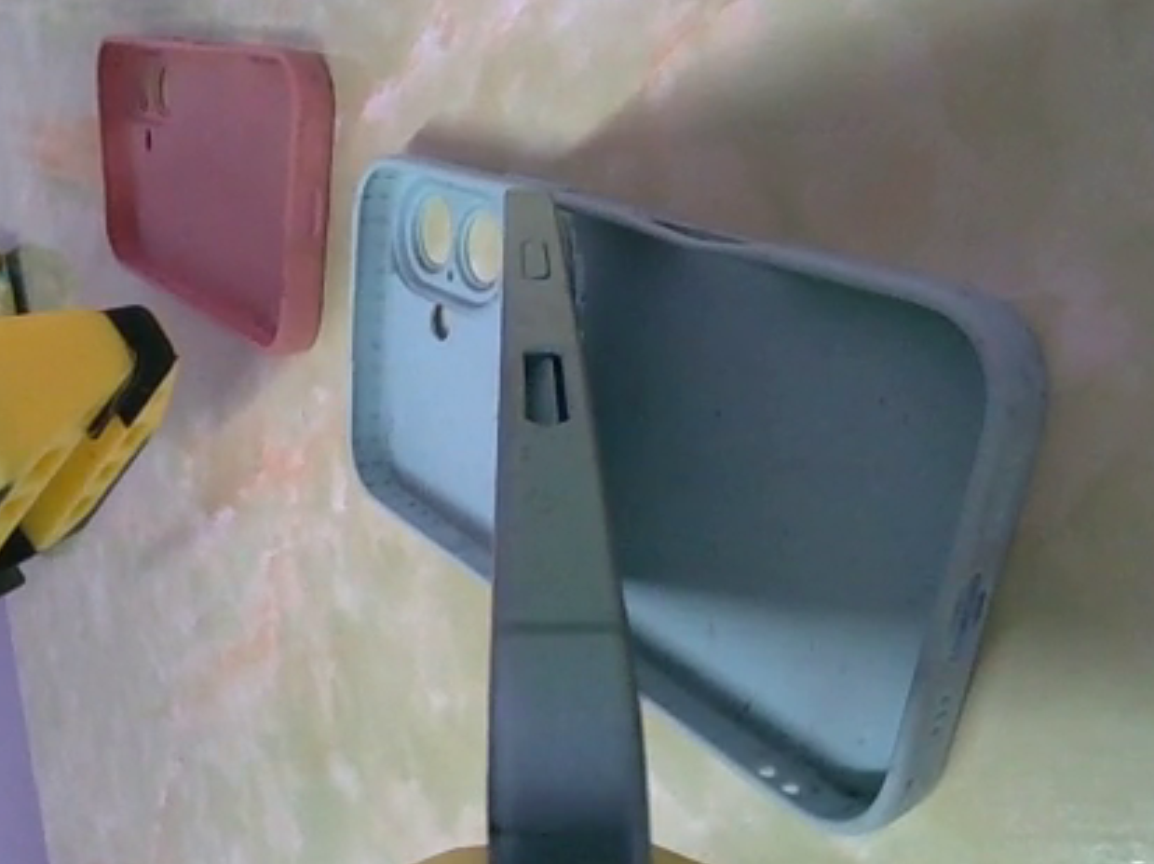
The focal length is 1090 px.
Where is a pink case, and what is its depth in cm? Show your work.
Position in the image: (216, 130)
Endpoints: (203, 307), (218, 45)
Size in pixels = sqrt((218 - 203)^2 + (307 - 45)^2) = 262 px
Physical size: about 7.5 cm
Distance from the camera = focal length * physical size / size in pixels = 1090 * 7.5 / 262 = 31.2 cm
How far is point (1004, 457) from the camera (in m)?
0.125
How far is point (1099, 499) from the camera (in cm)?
12.1
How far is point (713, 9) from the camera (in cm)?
15.9
